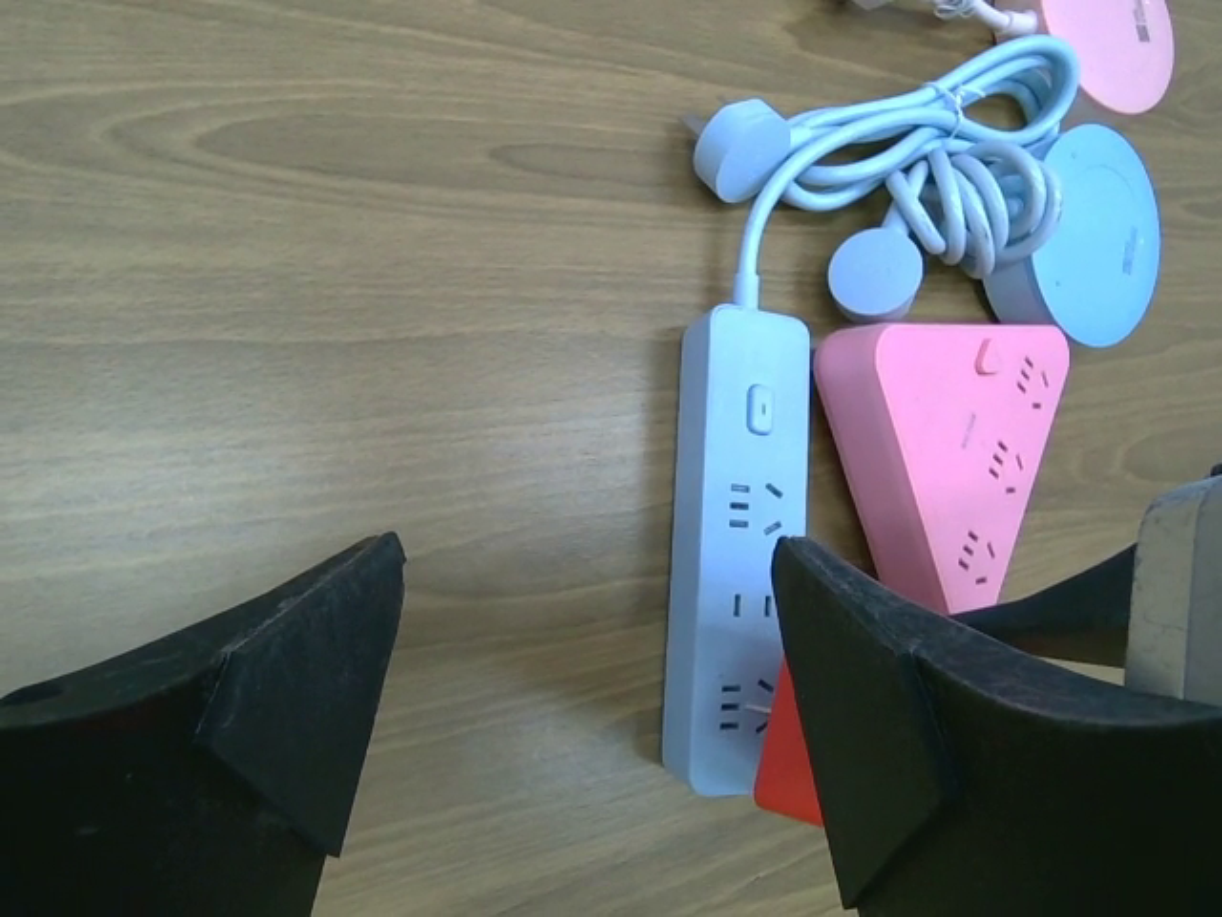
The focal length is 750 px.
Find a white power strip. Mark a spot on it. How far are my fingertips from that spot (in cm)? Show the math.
Where the fingertips would meet: pixel (586, 550), depth ~ 14.9 cm
White power strip: pixel (745, 381), depth ~ 27.2 cm
Forward = object depth - fingertip depth = 27.2 - 14.9 = 12.3 cm
Right of the fingertips ~ 5.3 cm
Down from the fingertips ~ -4.8 cm
Total distance = sqrt(forward**2 + right**2 + down**2) = sqrt(12.3**2 + 5.3**2 + (-4.8)**2) = 14.2 cm
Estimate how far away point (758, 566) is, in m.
0.267
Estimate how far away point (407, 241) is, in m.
0.258
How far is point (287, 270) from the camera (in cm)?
24.2
